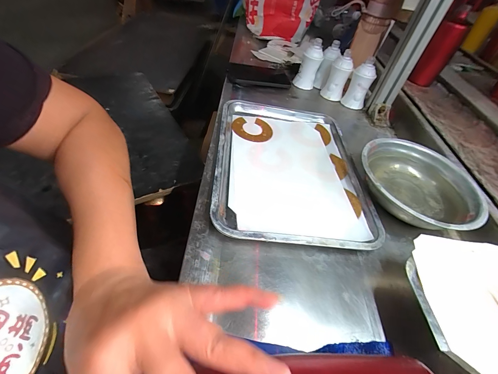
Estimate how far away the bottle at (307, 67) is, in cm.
69.2
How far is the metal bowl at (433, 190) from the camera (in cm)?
43.7
